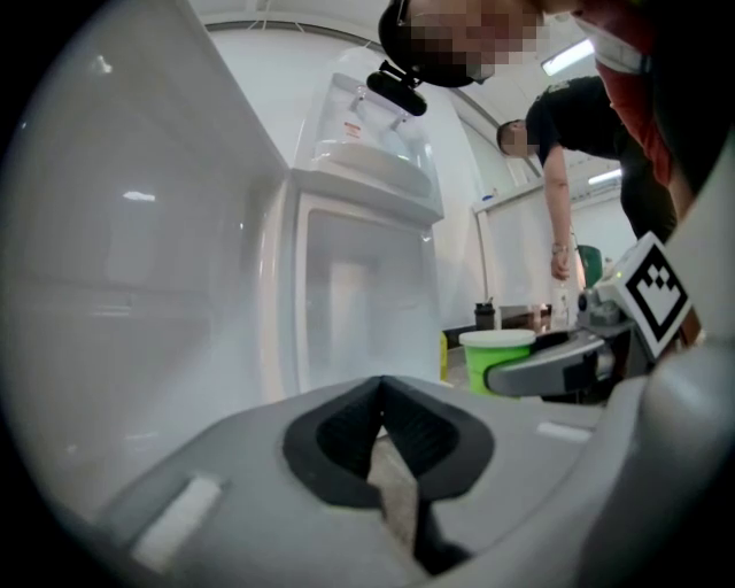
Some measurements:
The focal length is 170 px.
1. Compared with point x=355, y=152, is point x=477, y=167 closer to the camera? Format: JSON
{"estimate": false}
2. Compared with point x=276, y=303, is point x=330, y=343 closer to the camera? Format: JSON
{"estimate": false}
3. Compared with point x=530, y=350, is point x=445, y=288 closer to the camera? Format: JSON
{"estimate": false}
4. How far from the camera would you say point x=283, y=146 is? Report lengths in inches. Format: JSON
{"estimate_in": 6.4}
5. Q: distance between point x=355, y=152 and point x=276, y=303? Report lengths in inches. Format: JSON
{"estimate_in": 9.2}
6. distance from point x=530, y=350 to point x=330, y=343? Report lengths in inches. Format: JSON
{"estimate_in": 14.4}
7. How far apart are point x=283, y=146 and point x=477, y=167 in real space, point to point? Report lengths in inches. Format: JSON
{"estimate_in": 57.3}
